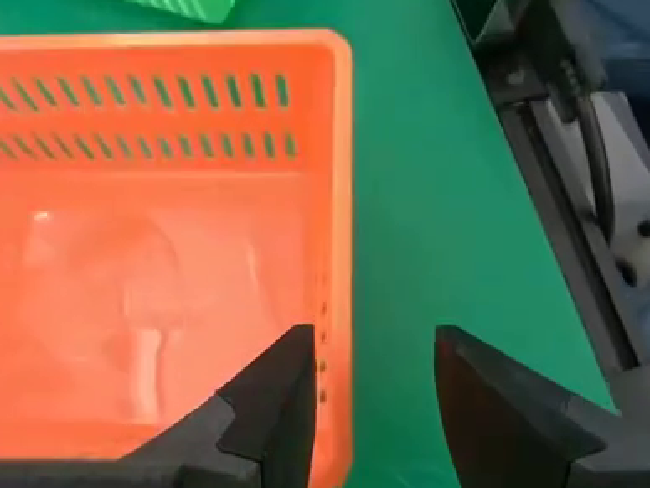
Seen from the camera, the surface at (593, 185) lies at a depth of 18.6 cm.
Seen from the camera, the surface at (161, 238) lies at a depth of 18.7 cm.
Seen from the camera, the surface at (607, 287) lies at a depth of 18.3 cm.
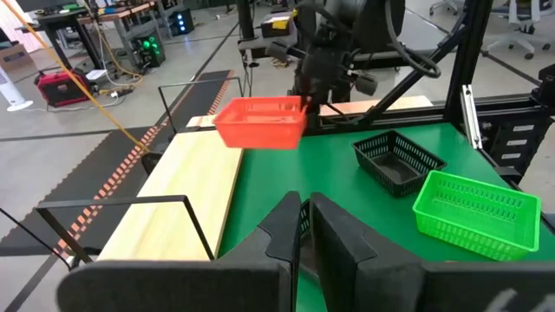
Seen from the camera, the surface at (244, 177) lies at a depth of 64.9 cm.
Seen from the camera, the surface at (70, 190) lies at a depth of 211.7 cm.
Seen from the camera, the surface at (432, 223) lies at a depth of 43.0 cm.
